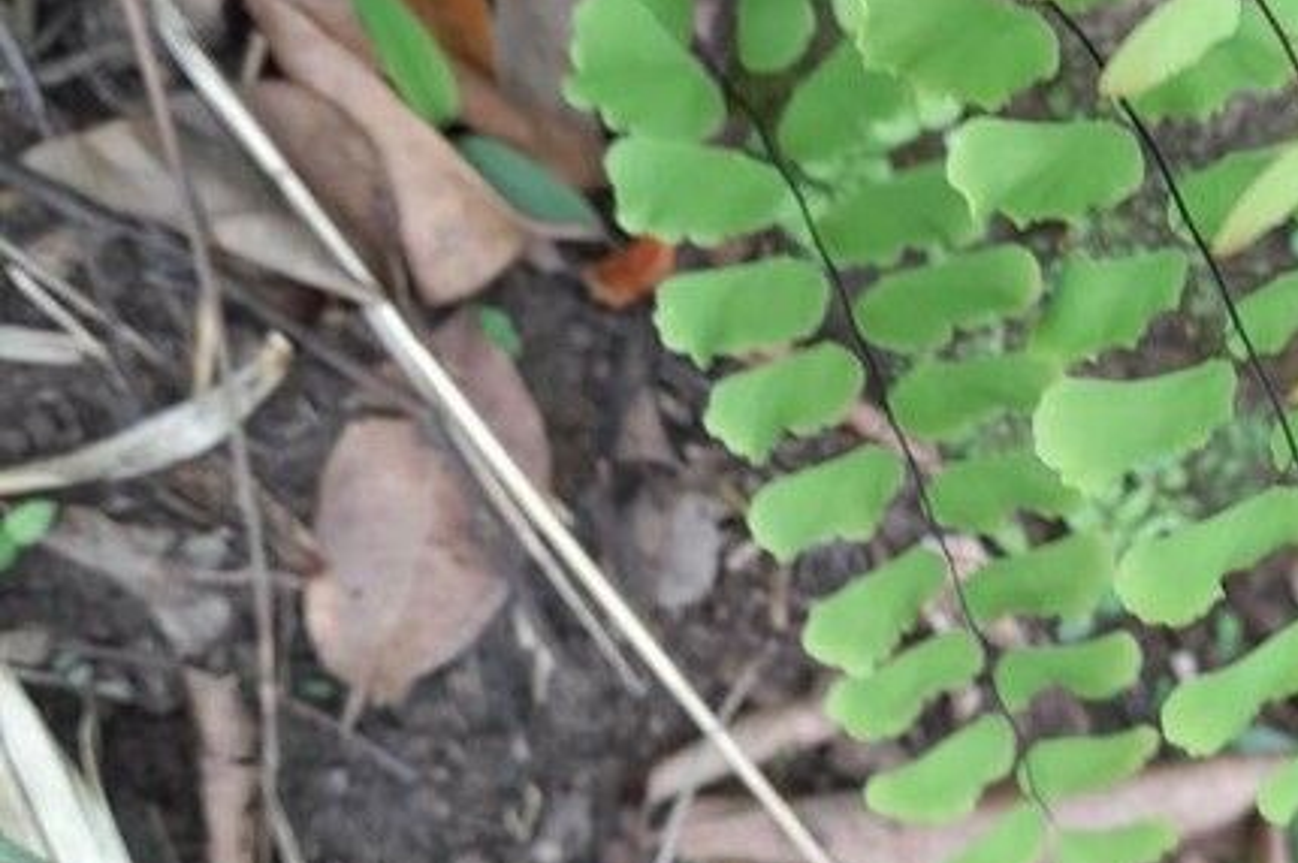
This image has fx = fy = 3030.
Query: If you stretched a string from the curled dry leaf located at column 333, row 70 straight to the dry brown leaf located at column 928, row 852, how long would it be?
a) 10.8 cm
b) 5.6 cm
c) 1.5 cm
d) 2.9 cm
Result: a)
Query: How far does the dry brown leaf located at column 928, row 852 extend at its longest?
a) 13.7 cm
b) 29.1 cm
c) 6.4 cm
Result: c)
